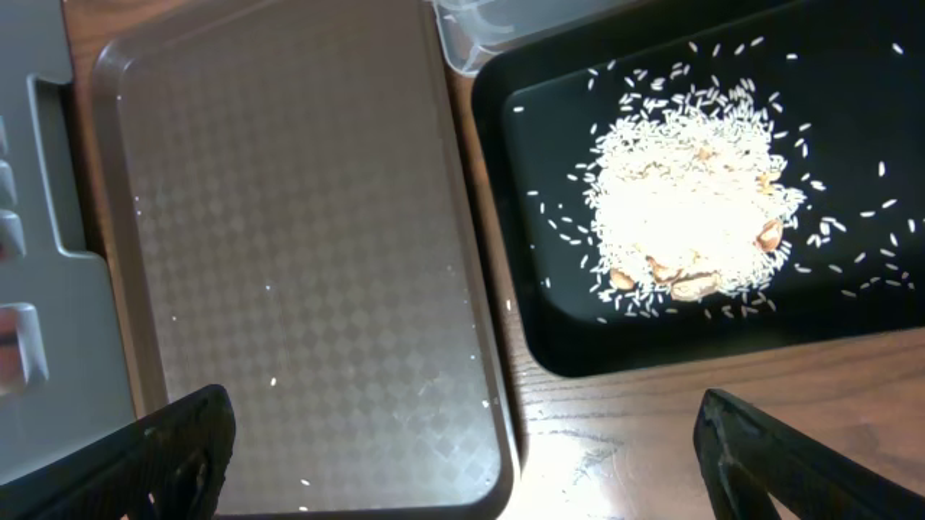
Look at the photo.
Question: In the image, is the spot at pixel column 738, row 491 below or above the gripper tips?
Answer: below

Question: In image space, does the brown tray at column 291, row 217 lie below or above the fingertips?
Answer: above

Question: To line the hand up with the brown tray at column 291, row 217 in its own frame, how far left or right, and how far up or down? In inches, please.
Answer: left by 4.9 inches, down by 1.8 inches

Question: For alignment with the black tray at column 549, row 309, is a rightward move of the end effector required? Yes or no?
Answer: yes

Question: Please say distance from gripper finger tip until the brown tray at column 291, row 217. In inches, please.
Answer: around 11.3 inches

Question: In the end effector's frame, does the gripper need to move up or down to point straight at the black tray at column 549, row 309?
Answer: down

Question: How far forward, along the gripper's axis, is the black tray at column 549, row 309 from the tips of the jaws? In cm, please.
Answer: around 18.6 centimeters

